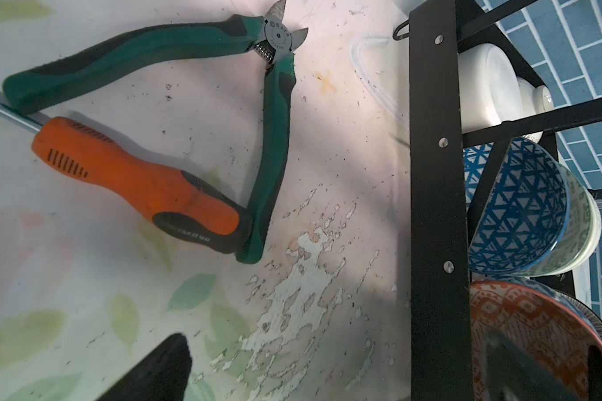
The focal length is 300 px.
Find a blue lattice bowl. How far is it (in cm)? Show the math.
Pixel: (526, 211)
Edges: (503, 273), (549, 155)
Apparent size = √((549 − 503)² + (273 − 155)²) = 127 px
Physical size ≈ 9.5 cm
Depth = focal length × physical size ÷ apparent size = 300 × 9.5 ÷ 127 = 22.4 cm
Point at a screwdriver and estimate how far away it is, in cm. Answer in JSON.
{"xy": [191, 211], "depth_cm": 14.6}
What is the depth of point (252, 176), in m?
0.201
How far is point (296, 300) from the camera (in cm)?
21.0
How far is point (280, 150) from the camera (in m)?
0.196
